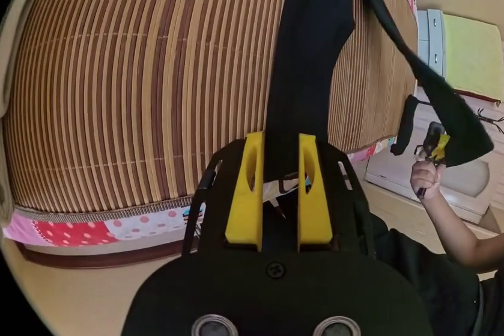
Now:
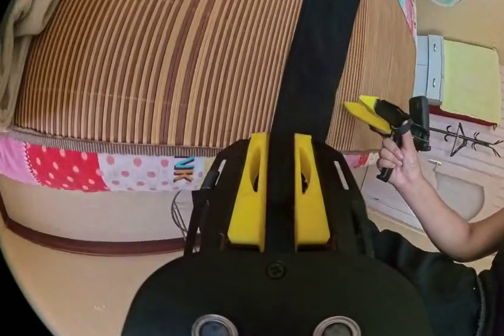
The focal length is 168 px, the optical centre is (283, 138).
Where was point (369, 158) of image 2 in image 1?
[376, 149]
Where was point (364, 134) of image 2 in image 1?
[372, 130]
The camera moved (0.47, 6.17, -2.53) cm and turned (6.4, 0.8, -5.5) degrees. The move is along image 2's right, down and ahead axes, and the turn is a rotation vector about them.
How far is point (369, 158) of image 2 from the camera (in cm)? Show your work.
Match in image 1: (376, 149)
Lens distortion: too large to triangulate
Depth by eye ~ 54.0 cm
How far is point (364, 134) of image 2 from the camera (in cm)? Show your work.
Match in image 1: (372, 130)
Lens distortion: too large to triangulate
Depth by eye ~ 46.1 cm
